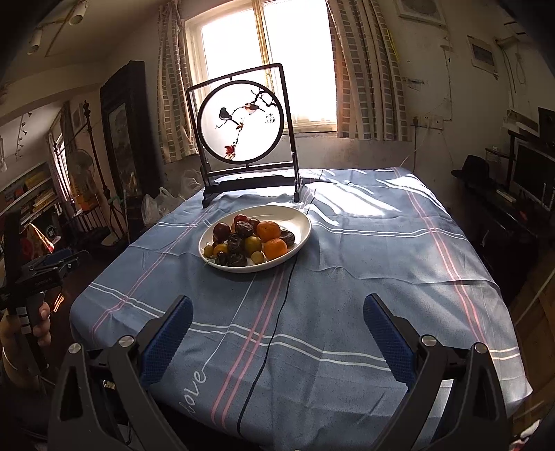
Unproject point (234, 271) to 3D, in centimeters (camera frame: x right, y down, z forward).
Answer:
(-8.2, 6.5, 38.5)

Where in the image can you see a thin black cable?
(278, 312)

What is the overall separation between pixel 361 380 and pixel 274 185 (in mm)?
651

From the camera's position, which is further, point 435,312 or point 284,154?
point 284,154

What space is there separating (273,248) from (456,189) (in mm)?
1412

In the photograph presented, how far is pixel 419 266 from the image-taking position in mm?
333

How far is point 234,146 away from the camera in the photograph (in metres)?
0.685

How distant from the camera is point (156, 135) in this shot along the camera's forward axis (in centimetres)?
147.3

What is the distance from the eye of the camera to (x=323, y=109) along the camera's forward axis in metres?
1.157

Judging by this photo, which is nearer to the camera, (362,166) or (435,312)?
(435,312)

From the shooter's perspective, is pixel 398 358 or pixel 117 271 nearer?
pixel 398 358

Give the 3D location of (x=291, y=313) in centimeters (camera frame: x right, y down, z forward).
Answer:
(1.8, 11.2, 29.8)

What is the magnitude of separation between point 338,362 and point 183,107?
160.4 cm

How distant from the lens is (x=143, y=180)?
1501mm

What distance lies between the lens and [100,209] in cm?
201.6

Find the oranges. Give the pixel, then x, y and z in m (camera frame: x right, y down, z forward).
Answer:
(275, 247), at (-0.007, 0.021, 0.398)

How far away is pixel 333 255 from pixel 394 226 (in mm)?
198

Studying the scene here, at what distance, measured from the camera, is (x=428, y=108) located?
0.901 metres

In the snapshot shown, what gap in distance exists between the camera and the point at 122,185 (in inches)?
63.31
